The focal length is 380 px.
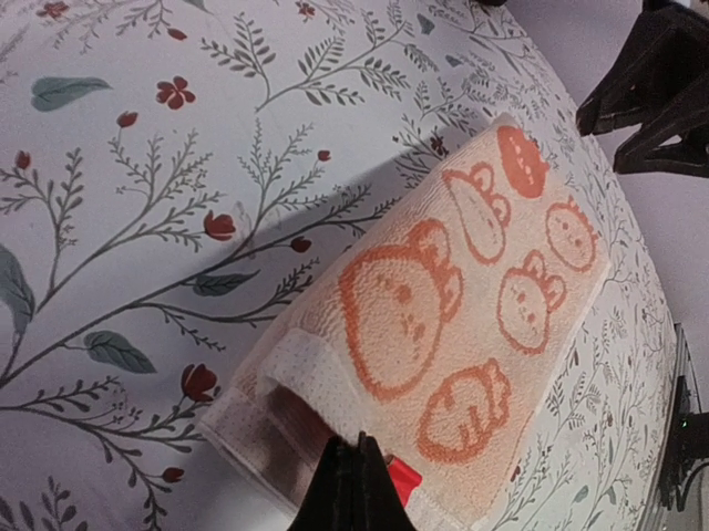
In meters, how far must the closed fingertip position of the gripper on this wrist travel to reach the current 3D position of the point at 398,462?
0.03

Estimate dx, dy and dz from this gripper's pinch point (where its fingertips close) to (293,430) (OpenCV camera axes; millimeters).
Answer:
(-18, 0, 13)

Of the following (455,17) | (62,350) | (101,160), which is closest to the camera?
(62,350)

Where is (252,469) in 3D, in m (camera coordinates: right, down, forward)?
(-0.030, 0.064, 0.100)

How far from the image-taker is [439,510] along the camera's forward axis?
123 mm

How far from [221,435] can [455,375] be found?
0.299 ft

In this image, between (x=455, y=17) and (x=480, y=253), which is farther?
(x=455, y=17)

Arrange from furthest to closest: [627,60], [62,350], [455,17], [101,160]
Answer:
[455,17] → [627,60] → [101,160] → [62,350]

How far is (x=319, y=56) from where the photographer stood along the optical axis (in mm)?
178

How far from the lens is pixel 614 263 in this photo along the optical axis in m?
0.32

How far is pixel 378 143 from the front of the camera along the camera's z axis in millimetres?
179

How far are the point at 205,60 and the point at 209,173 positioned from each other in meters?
0.06

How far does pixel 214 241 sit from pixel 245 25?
11.7 cm

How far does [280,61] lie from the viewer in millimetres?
164

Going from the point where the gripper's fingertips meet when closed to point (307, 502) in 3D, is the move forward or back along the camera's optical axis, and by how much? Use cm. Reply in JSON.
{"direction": "back", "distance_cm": 3.1}

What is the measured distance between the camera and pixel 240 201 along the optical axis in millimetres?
132

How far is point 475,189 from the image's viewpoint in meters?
0.18

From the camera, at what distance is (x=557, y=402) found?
199 millimetres

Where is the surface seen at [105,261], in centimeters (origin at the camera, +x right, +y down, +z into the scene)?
(-7.6, 0.0, 10.1)

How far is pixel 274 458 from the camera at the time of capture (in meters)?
0.10

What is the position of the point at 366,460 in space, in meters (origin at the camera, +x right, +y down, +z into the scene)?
(0.003, 0.045, 0.077)

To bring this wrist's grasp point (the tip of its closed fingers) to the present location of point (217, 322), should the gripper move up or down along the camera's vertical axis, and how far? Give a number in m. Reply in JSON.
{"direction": "up", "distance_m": 0.032}

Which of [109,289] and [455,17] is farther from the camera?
[455,17]

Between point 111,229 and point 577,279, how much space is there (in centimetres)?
24.4

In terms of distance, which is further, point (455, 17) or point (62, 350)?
point (455, 17)

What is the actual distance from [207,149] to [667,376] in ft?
1.81

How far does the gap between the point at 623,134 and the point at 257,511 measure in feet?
1.89
